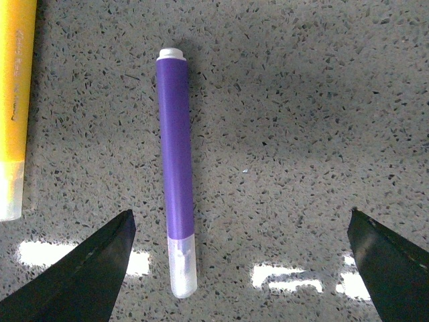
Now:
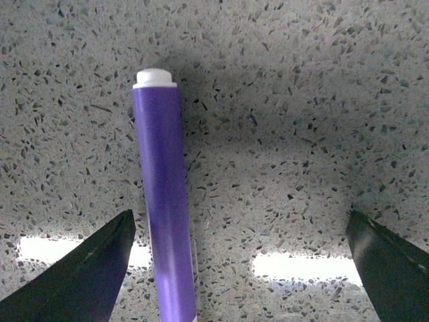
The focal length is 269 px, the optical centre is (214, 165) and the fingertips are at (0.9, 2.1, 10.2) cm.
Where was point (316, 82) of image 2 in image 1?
[281, 61]
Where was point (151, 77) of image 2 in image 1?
[169, 51]
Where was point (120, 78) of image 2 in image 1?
[147, 56]
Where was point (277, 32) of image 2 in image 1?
[254, 27]
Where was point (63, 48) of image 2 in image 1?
[109, 35]
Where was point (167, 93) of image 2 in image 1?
[180, 63]
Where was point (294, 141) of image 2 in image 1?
[267, 102]
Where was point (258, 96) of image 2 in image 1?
[241, 70]
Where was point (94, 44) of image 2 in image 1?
[130, 33]
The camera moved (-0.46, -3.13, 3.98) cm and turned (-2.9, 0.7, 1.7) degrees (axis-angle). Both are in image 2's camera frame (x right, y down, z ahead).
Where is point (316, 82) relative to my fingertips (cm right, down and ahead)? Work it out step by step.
Same point in image 1: (281, 61)
Lens distortion: small
Without the rotation = (281, 61) rotated by (2.9, -0.7, -1.7) degrees = (276, 43)
Shift in x = 276 - 316 = -40 px
Pixels from centre = 276 - 214 = 62 px
Depth = (focal length * move right - pixels from centre * move ahead) / shift = (269 * (-0.46) - 62 * 3.98) / (-40) = (-123.74 - 246.76) / (-40) = -370.5 / (-40) = 9.3 cm
Right of the camera = (x - centre x) * depth / focal length = (316 - 214) * 9.3 / 269 = 3.5 cm
Down from the camera = (y - centre y) * depth / focal length = (82 - 165) * 9.3 / 269 = -2.9 cm
Offset = (right, down, depth) - fingertips = (3.5, -2.9, 9.3) - (0.9, 2.1, 10.2) = (2.6, -5.0, -0.9) cm
Is that point where the fingertips would close? no
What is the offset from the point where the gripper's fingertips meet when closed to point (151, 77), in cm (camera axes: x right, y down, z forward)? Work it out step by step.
Same point in image 1: (169, 51)
Lens distortion: small
Without the rotation = (169, 51) rotated by (2.9, -0.7, -1.7) degrees = (161, 36)
Shift in y = 36 - 77 = -41 px
Pixels from centre = 36 - 165 = -129 px
Depth = (focal length * move down - pixels from centre * move ahead) / shift = (269 * (-3.13) - (-129) * 3.98) / (-41) = (-841.97 - (-513.42)) / (-41) = -328.55 / (-41) = 8.0 cm
Right of the camera = (x - centre x) * depth / focal length = (151 - 214) * 8.0 / 269 = -1.9 cm
Down from the camera = (y - centre y) * depth / focal length = (77 - 165) * 8.0 / 269 = -2.6 cm
Offset = (right, down, depth) - fingertips = (-1.9, -2.6, 8.0) - (0.9, 2.1, 10.2) = (-2.8, -4.7, -2.2) cm
Is that point where the fingertips would close? no
